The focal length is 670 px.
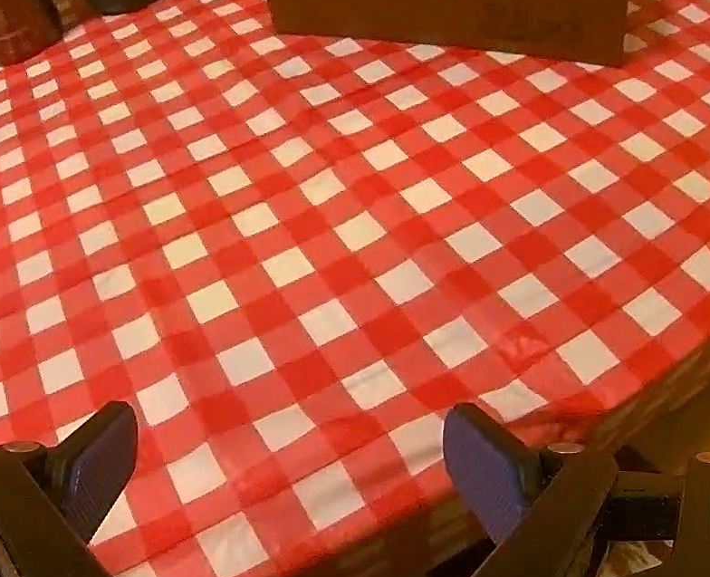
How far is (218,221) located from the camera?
1.554ft

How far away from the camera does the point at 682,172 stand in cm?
44.6

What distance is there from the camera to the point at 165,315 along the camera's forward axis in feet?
1.376

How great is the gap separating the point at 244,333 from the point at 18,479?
1.067 ft

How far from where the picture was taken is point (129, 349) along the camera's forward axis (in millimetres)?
404

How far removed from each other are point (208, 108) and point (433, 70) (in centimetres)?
19.9

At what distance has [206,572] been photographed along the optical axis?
30.4cm

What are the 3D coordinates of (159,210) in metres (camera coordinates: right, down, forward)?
(-0.145, -0.058, 0.488)

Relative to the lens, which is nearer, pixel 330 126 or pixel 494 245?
pixel 494 245

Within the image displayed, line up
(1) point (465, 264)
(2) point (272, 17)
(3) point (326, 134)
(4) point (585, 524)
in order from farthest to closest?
(2) point (272, 17)
(3) point (326, 134)
(1) point (465, 264)
(4) point (585, 524)

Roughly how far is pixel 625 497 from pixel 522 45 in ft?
1.767

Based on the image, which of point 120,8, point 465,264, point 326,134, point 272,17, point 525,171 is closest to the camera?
point 465,264

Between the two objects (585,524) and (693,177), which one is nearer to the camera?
(585,524)

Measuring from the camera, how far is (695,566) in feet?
0.208

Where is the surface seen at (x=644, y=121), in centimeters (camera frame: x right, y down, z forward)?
(22.9, -12.7, 48.6)

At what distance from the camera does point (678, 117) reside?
0.485m

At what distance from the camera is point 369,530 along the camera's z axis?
314mm

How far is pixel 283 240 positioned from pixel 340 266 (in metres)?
0.047

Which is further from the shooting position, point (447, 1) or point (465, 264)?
point (447, 1)

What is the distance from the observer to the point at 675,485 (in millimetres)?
88

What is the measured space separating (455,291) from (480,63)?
0.253 meters

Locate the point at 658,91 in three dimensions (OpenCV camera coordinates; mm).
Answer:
(257, -160, 509)
